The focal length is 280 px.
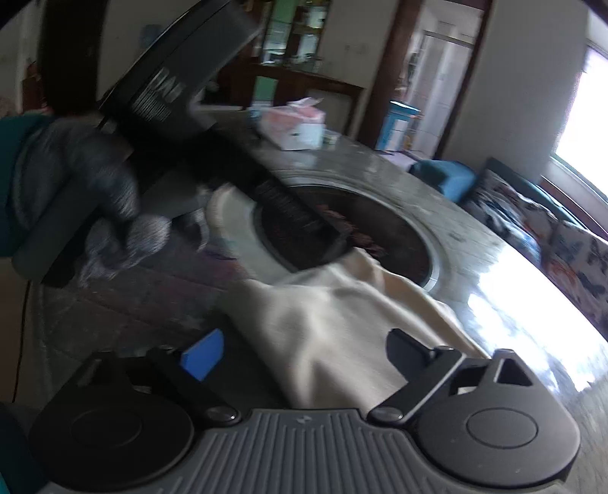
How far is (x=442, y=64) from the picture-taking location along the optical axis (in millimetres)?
2994

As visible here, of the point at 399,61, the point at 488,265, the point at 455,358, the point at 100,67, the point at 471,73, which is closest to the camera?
the point at 455,358

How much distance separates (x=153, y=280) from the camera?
205 millimetres

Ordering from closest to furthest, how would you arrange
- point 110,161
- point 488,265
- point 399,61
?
point 110,161 < point 488,265 < point 399,61

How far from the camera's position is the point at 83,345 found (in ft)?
0.470

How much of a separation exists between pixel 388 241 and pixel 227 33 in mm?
300

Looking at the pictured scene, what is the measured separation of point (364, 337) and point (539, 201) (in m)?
1.925

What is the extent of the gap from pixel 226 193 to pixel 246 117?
0.434m

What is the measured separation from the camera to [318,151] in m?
0.548

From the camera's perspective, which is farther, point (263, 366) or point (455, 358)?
point (263, 366)

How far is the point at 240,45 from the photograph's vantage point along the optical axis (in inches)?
3.74

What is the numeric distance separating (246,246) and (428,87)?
4.444 metres

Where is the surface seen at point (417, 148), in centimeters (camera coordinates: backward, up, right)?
(-398.1, 184.9, 179.3)

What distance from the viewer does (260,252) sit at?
0.887 ft

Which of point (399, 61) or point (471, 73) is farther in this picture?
point (399, 61)

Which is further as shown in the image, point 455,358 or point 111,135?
point 111,135

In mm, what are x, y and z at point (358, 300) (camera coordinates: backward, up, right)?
(-215, -28, 41)

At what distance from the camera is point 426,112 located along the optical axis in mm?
3555

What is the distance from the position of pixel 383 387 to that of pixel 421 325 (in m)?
0.071

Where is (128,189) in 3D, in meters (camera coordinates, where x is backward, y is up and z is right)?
(-0.107, 0.034, -0.080)

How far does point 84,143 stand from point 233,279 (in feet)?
0.531

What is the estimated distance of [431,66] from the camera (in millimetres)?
3116

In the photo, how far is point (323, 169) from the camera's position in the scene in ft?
1.563
